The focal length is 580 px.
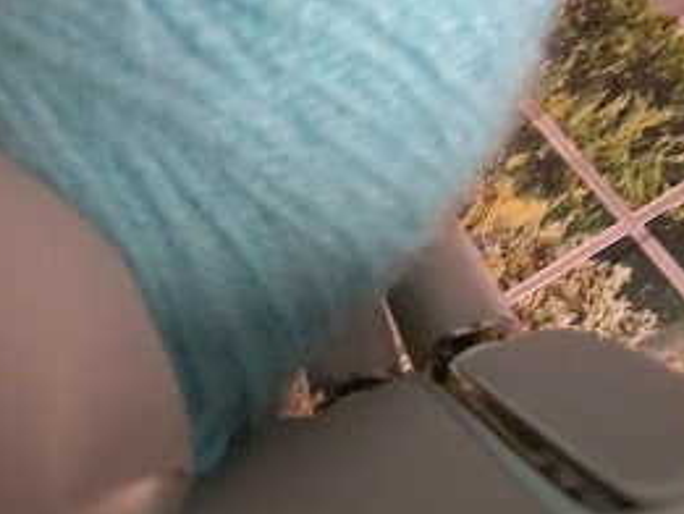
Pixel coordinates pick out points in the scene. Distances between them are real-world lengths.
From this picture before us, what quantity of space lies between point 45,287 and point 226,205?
0.024 metres

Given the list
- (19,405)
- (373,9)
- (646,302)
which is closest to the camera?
(19,405)

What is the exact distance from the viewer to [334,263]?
84mm

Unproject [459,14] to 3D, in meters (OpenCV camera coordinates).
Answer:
(0.013, -0.028, 0.082)

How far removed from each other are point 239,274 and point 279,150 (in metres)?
0.015

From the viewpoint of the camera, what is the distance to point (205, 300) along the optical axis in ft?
0.241

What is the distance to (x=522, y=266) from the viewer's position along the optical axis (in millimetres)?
632

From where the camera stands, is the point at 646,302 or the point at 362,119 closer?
the point at 362,119

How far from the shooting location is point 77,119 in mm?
66

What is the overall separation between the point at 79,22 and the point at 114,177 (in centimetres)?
1.7

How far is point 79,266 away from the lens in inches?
2.45

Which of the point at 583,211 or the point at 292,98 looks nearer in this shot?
the point at 292,98

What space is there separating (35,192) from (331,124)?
0.037m

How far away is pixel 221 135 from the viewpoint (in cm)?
6.9

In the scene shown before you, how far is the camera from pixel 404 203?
0.291 feet

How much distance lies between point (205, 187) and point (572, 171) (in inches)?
23.55

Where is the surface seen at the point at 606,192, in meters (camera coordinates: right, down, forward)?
(0.215, -0.051, 0.615)

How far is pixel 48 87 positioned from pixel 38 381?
33 mm

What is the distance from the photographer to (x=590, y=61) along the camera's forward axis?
63.5 centimetres

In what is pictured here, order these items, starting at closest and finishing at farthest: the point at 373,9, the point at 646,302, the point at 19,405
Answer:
the point at 19,405 < the point at 373,9 < the point at 646,302

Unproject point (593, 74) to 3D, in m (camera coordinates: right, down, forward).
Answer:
(0.210, -0.151, 0.633)

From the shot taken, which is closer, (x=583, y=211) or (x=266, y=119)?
(x=266, y=119)

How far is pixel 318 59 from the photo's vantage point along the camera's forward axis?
0.072 m
